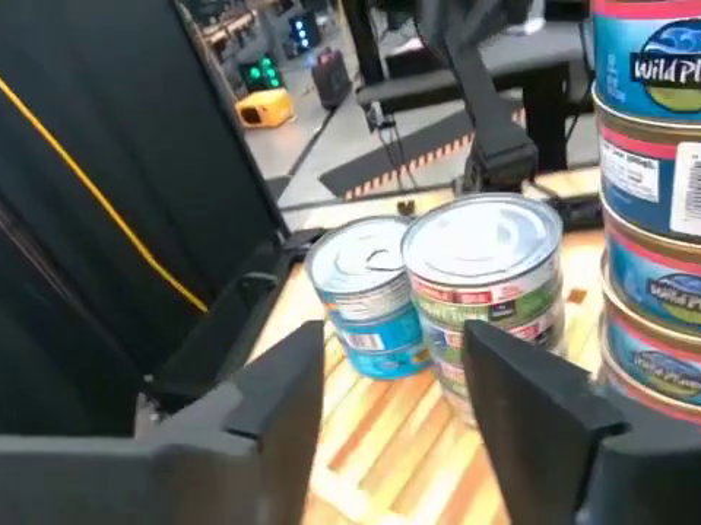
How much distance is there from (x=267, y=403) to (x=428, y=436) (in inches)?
10.80

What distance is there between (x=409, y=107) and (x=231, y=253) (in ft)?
4.082

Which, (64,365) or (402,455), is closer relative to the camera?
(402,455)

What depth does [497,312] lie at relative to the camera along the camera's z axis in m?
0.237

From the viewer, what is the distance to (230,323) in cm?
124.0

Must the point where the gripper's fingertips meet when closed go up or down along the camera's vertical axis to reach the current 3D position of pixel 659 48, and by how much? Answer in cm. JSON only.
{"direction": "up", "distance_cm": 7.8}

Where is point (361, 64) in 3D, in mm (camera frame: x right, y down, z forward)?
(25, -452, 1084)

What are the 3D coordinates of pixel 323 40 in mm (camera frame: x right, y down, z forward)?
(-309, -2532, 5388)

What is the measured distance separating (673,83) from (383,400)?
27.7cm

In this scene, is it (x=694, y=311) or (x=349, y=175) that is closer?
(x=694, y=311)

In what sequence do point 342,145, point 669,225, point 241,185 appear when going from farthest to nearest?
point 342,145 > point 241,185 > point 669,225

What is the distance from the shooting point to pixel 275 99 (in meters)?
4.659

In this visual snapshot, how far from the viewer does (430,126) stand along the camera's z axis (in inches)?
124.61

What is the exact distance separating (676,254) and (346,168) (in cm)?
324.7

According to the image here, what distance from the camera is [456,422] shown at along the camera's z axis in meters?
0.319

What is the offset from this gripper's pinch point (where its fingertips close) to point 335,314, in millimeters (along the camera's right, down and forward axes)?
(-21, 16, 223)

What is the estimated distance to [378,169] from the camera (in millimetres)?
3153

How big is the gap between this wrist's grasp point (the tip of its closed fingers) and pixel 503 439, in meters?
0.031

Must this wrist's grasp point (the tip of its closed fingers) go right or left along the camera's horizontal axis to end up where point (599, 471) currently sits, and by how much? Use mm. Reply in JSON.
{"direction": "right", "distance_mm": 21}

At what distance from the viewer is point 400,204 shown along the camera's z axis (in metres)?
0.913

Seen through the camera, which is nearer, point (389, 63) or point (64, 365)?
point (389, 63)

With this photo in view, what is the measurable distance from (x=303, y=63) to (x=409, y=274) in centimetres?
581.2

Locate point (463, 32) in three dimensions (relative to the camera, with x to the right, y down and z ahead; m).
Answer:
(0.092, -0.187, 0.384)

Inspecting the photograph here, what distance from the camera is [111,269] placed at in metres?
1.828

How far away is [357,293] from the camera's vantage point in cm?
30.7

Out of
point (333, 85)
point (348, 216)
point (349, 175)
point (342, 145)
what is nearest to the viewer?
point (348, 216)

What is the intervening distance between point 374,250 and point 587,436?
0.279 m
